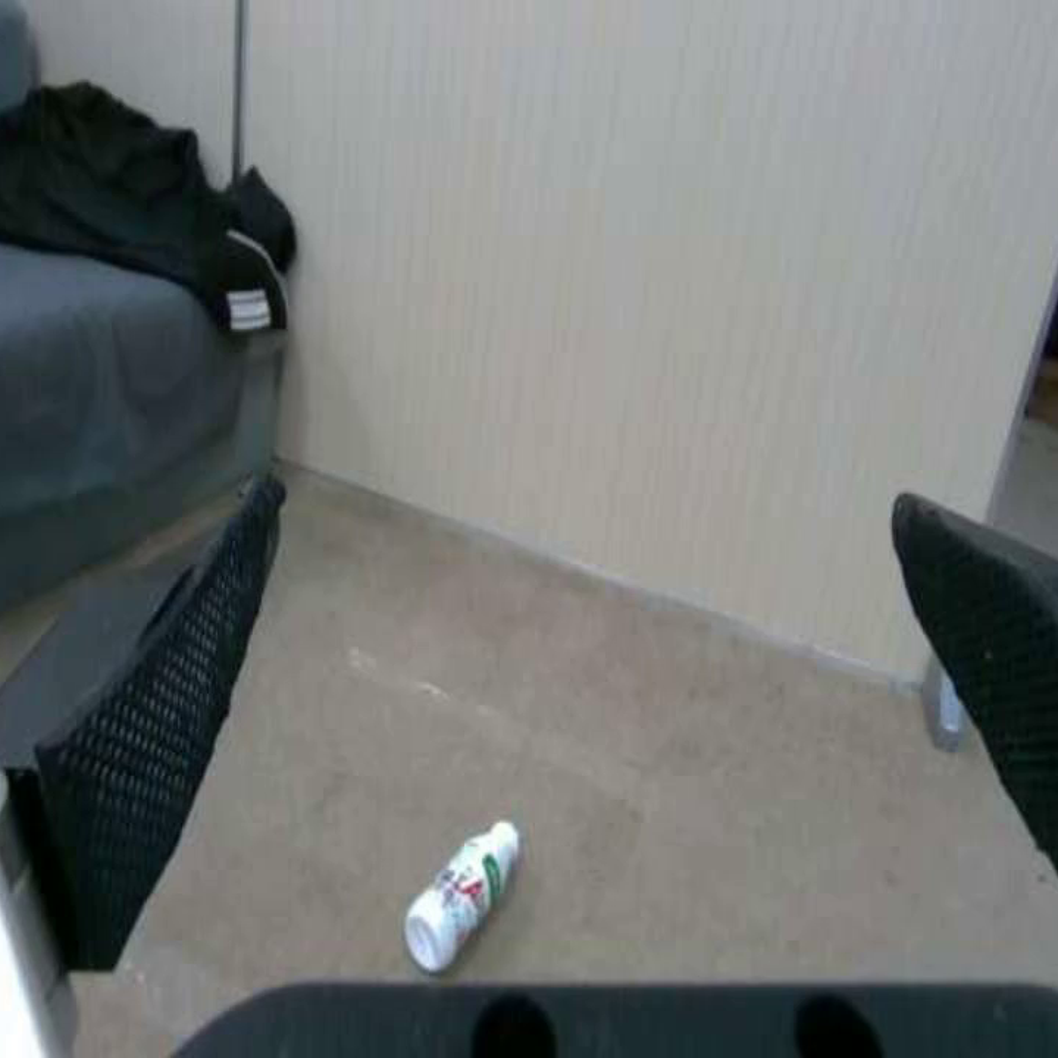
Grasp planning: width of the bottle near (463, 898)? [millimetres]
I'd estimate 56 millimetres.

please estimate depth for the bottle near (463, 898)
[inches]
Roughly 24.7 inches from the viewpoint.

